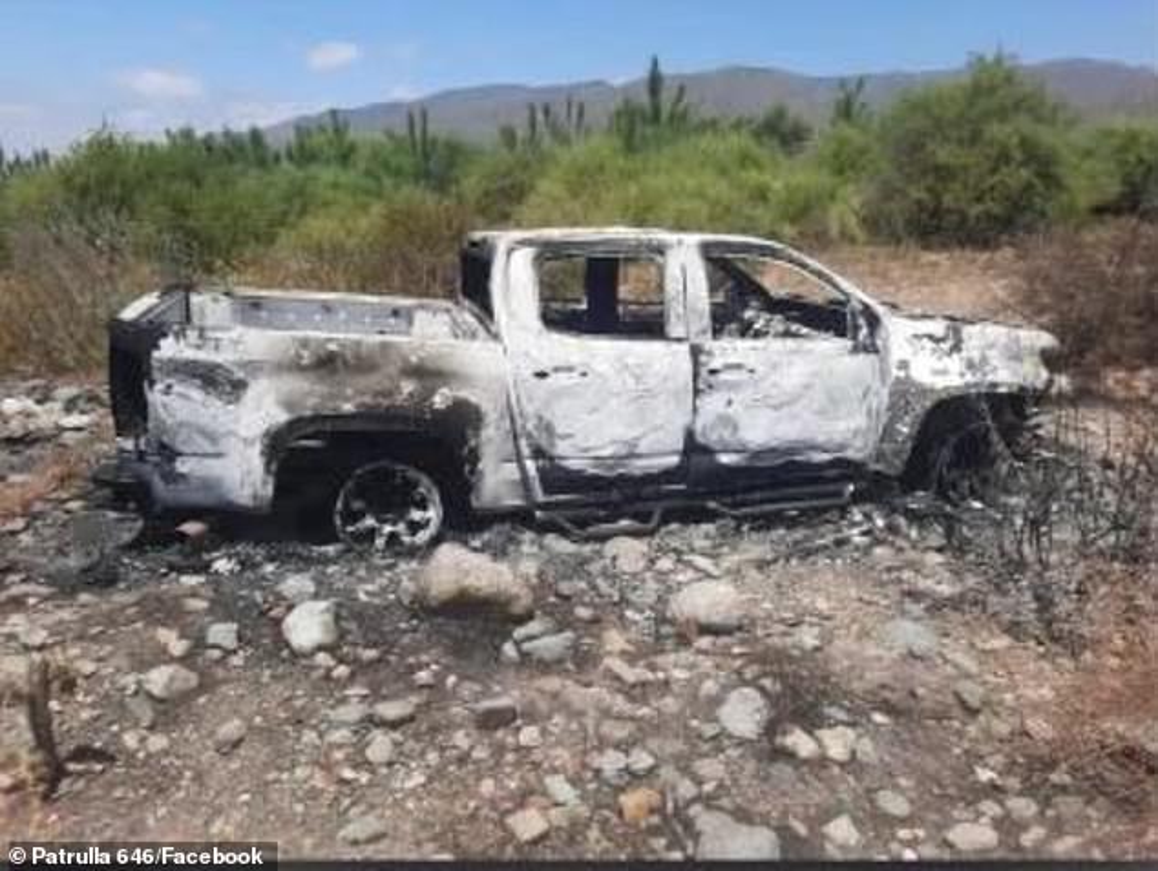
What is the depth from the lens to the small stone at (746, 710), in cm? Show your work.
Edge pixels: (716, 713), (770, 713)
Actual size parallel to the image plane ~ 20.6 cm
Apparent size = 770 - 716 = 54 px
Focal length ~ 1320 px
Distance = focal length * actual size / apparent size = 1320 * 20.6 / 54 = 503.6 cm
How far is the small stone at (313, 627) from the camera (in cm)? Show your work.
Edge pixels: (280, 627), (339, 627)
Actual size parallel to the image plane ~ 24.4 cm
Apparent size = 339 - 280 = 59 px
Distance = focal length * actual size / apparent size = 1320 * 24.4 / 59 = 545.9 cm
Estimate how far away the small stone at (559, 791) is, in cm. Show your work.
Edge pixels: (546, 775), (573, 804)
Actual size parallel to the image plane ~ 13.9 cm
Apparent size = sqrt((573 - 546)**2 + (804 - 775)**2) = 40 px
Distance = focal length * actual size / apparent size = 1320 * 13.9 / 40 = 458.7 cm
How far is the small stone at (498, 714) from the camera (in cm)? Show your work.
Edge pixels: (471, 712), (518, 712)
Actual size parallel to the image plane ~ 17.8 cm
Apparent size = 518 - 471 = 47 px
Distance = focal length * actual size / apparent size = 1320 * 17.8 / 47 = 499.9 cm
